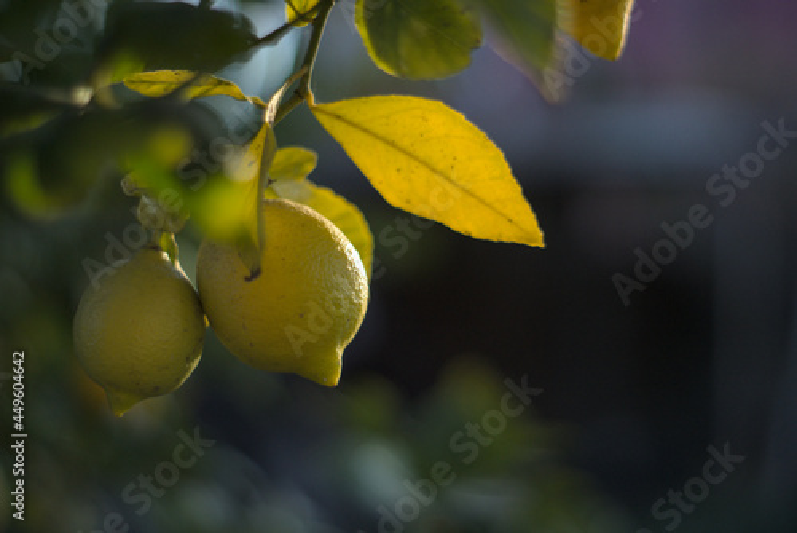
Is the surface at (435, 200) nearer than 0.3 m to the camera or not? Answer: no
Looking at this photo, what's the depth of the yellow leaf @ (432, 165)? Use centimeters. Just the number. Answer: 53.0
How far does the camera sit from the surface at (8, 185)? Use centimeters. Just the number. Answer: 50.2
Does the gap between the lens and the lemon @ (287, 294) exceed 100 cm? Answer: no
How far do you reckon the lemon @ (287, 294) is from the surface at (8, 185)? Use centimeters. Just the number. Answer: 11.1
